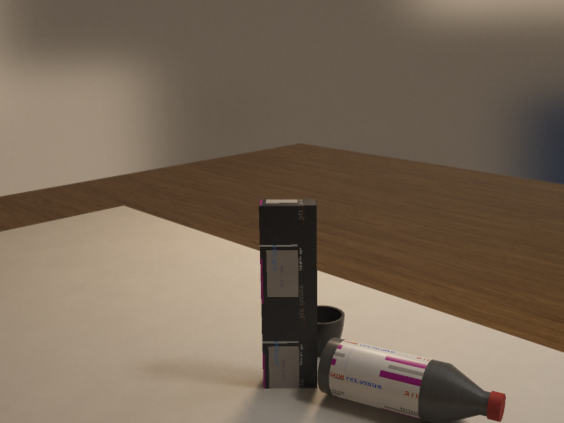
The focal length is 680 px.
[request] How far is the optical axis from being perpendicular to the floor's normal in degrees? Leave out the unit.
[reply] 15
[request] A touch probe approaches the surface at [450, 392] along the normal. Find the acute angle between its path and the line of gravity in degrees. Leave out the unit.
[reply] 59
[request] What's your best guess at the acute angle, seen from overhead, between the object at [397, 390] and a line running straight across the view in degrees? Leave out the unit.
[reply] 29
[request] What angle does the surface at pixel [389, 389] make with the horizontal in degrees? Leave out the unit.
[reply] 76
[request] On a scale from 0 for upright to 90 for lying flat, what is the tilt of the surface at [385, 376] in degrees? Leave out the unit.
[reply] 34
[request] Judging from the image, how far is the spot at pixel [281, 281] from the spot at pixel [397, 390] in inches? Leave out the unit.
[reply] 7
